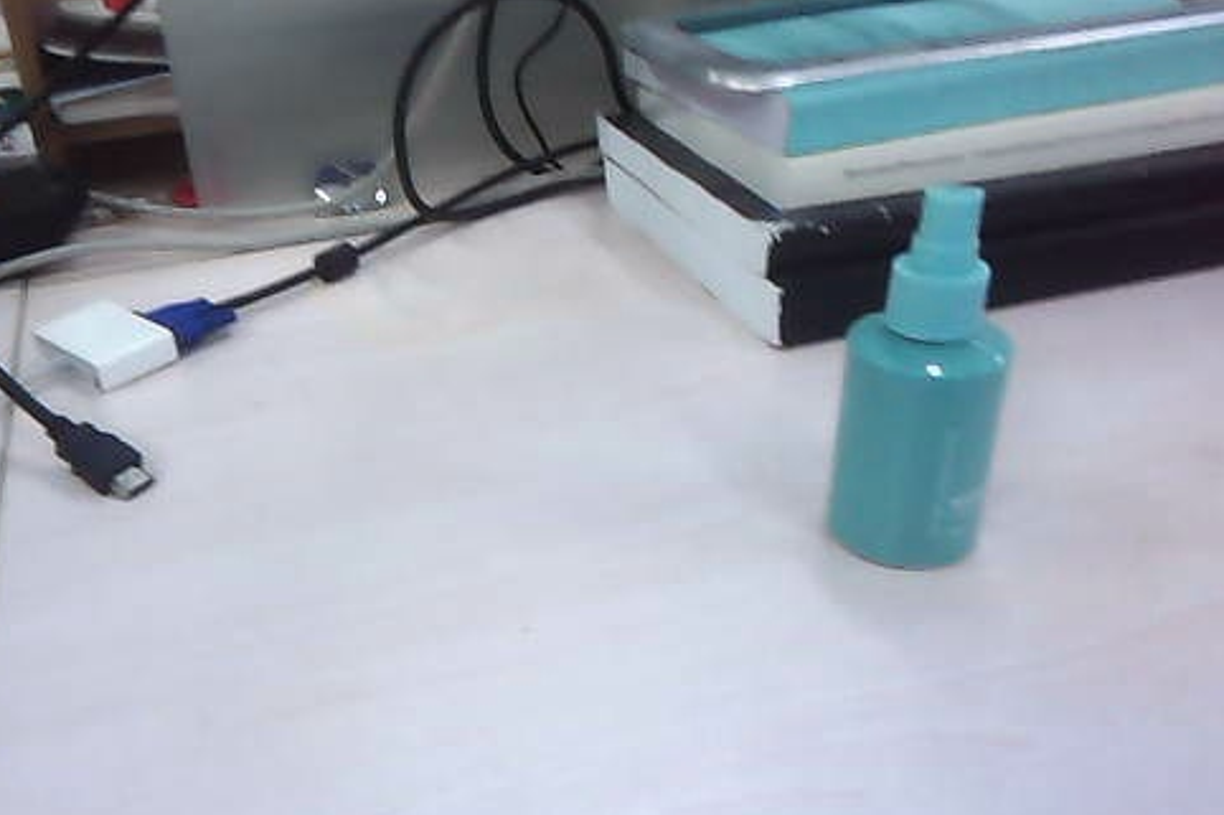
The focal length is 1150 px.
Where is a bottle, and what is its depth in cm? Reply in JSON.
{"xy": [928, 359], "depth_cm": 33.1}
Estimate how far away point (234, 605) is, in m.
0.37
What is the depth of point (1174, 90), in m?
0.54
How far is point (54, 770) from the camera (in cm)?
31.2
